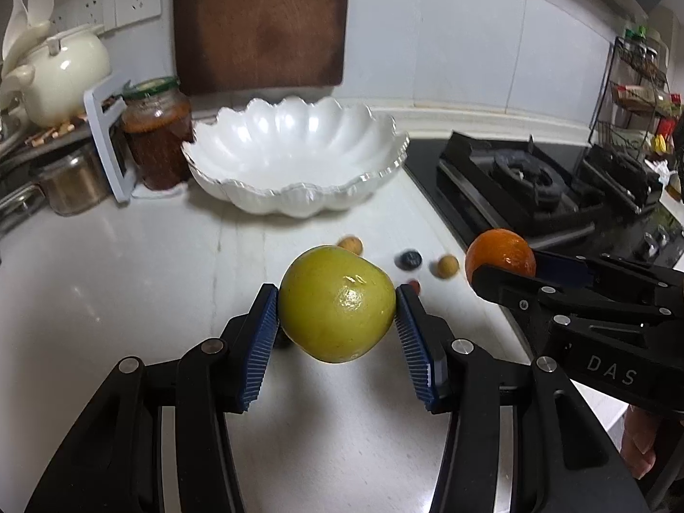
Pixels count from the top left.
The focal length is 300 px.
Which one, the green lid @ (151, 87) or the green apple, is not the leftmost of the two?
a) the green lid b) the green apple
b
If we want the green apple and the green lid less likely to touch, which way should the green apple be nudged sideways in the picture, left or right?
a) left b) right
b
